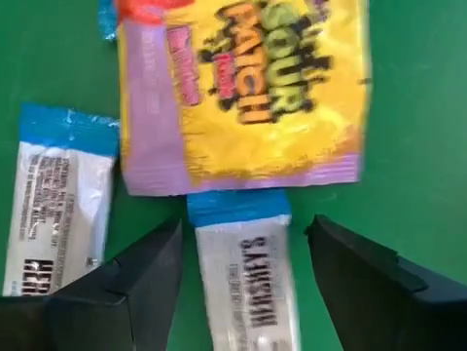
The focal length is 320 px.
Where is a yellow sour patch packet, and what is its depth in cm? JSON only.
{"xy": [243, 88], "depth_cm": 9.7}
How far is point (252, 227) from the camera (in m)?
0.10
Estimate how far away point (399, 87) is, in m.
0.11
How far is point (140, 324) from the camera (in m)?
0.06
